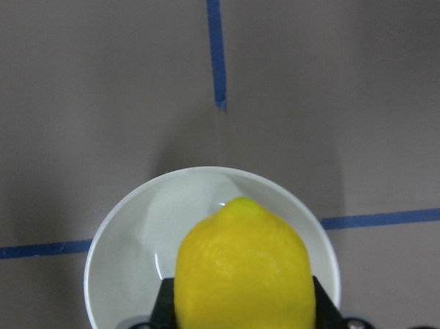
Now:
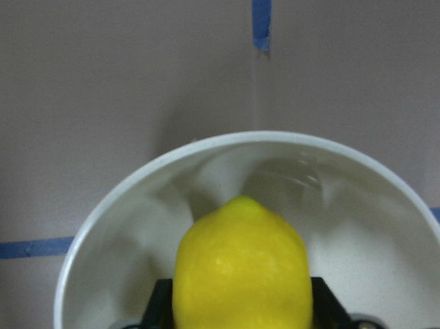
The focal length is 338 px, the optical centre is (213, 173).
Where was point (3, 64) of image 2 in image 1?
[49, 121]
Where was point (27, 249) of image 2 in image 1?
[61, 248]
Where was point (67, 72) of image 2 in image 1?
[91, 126]
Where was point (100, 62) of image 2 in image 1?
[113, 119]
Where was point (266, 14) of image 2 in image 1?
[223, 85]
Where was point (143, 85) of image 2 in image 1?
[142, 133]
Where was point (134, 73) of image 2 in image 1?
[136, 125]
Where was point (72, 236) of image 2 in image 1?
[92, 238]
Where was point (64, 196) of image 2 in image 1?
[88, 210]
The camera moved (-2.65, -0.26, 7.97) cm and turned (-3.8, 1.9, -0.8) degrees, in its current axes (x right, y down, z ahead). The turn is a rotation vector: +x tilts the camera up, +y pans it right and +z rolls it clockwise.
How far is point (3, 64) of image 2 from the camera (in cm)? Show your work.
Same point in image 1: (49, 121)
Lens distortion: small
With the camera's turn undone = (49, 121) rotated by (3.8, -1.9, 0.8) degrees = (34, 94)
Shift in x = 34 - 3 = 31 px
Pixels from centre = 34 - 213 = -179 px
Depth = (focal length × move right - pixels from centre × move ahead) / shift = (338 × (-2.65) - (-179) × 7.97) / 31 = (-895.7 - (-1426.63)) / 31 = 530.93 / 31 = 17.1 cm
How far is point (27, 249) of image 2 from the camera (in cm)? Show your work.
Same point in image 1: (61, 248)
Lens distortion: small
With the camera's turn undone = (61, 248) rotated by (3.8, -1.9, 0.8) degrees = (48, 224)
Shift in y = 224 - 249 = -25 px
Pixels from centre = 224 - 173 = 51 px
Depth = (focal length × move down - pixels from centre × move ahead) / shift = (338 × (-0.26) - 51 × 7.97) / (-25) = (-87.88 - 406.47) / (-25) = -494.35 / (-25) = 19.8 cm
